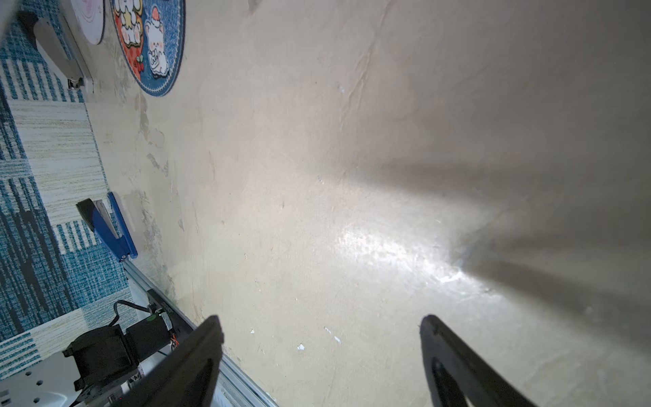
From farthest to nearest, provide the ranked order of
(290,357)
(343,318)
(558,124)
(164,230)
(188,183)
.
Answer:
1. (164,230)
2. (188,183)
3. (290,357)
4. (343,318)
5. (558,124)

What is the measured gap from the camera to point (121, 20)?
0.279m

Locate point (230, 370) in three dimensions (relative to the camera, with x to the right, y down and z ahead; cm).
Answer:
(-13.4, 23.1, 33.5)

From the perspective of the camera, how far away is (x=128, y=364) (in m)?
0.381

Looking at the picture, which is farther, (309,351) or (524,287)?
(309,351)

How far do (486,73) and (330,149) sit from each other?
82 mm

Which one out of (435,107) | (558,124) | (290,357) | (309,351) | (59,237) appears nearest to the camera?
(558,124)

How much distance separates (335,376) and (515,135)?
20.2 cm

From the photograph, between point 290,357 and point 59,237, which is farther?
point 59,237

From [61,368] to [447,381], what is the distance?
0.505 m

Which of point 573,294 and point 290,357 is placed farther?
point 290,357

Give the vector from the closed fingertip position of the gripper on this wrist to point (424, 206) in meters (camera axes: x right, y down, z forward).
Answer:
(0.052, -0.049, 0.022)

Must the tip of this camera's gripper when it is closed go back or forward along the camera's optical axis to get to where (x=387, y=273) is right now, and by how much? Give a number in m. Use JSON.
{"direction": "forward", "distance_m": 0.045}

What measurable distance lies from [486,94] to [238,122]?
0.171 m

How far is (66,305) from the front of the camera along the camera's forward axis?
57.5 cm

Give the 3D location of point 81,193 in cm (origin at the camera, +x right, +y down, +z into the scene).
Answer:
(-59.3, -1.9, 56.4)

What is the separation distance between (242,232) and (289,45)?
0.515ft

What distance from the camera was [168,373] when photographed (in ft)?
0.215

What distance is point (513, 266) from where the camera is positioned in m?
0.101

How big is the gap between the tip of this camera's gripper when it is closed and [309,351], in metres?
0.136

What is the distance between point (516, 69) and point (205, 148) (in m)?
0.241

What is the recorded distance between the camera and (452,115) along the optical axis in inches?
4.00

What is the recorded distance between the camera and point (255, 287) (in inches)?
9.37

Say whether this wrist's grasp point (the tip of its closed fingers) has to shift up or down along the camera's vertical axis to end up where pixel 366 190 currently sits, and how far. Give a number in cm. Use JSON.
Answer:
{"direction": "up", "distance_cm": 5.7}

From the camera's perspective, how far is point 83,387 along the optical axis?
32.7cm

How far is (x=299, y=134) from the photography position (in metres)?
0.155

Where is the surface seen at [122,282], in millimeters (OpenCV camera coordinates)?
(-574, 215, 658)
